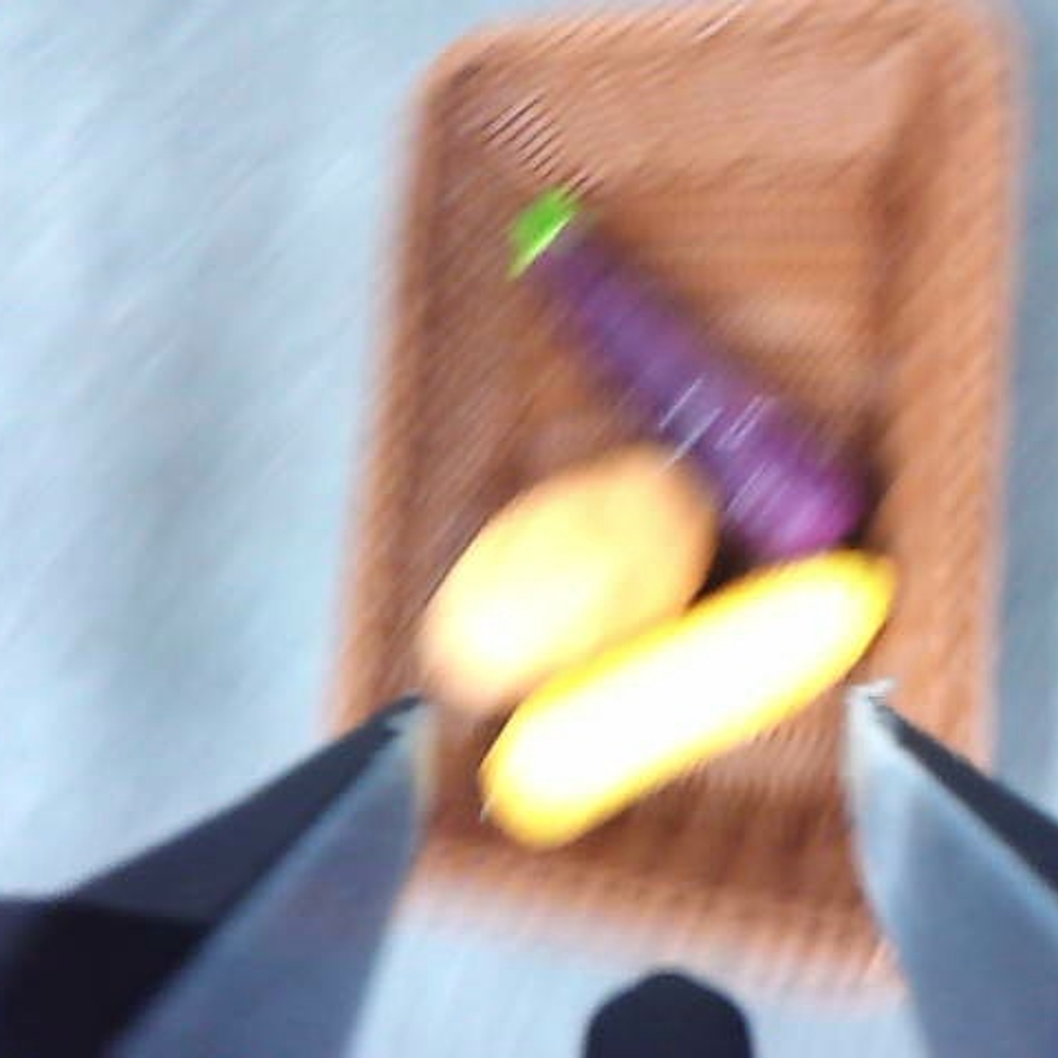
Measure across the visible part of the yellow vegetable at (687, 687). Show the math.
Actual size ≈ 14.9 cm
Edge pixels: (485, 801), (891, 574)
Size in the image = √((891 − 485)² + (801 − 574)²) = 465 px
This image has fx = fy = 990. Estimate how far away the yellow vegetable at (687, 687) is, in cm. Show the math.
Distance from the camera = focal length × actual size ÷ size in the image = 990 × 14.9 ÷ 465 = 31.7 cm
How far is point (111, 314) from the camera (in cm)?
44.9
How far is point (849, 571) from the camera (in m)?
0.29
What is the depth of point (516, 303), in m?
0.36
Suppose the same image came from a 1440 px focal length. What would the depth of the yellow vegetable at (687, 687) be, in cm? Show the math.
Distance from the camera = focal length × actual size ÷ size in the image = 1440 × 14.9 ÷ 465 = 46.1 cm
